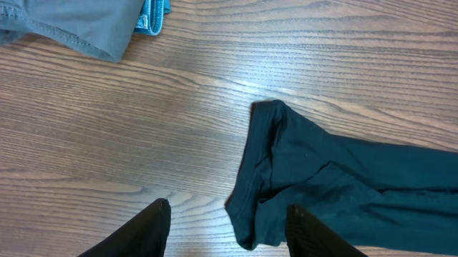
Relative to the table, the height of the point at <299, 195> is 2.0 cm.
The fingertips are 21.7 cm off the table.
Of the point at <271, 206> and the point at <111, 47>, the point at <111, 47> is higher.
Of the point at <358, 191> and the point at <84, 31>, the point at <358, 191> is lower.
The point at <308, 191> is 1.9 cm above the table.
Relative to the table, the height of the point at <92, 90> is 0.0 cm.
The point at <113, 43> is 8.3 cm above the table.
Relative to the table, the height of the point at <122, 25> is 8.2 cm.
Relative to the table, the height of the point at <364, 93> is 0.0 cm.
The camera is 30.5 cm above the table.
